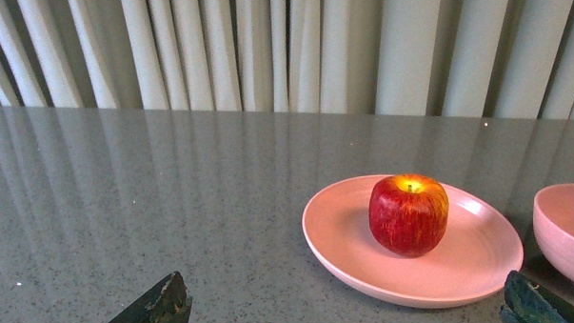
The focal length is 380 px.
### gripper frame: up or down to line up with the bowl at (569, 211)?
down

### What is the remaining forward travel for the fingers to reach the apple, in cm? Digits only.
18.9

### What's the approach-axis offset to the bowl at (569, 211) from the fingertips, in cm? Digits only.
23.3

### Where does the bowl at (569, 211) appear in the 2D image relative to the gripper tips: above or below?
above

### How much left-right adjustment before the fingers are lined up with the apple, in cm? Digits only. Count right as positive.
+7.8

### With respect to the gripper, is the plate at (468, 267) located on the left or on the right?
right

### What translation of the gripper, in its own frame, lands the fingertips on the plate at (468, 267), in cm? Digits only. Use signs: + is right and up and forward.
+13.6, -15.0, +17.9

